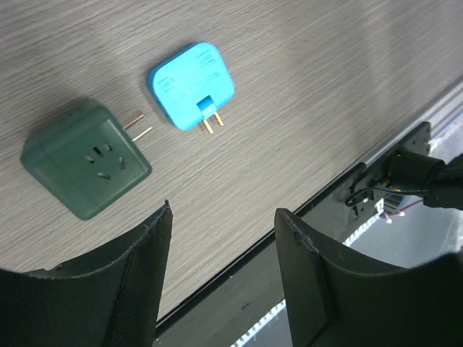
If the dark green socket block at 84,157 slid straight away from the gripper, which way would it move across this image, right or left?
left

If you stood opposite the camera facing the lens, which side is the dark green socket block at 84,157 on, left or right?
right

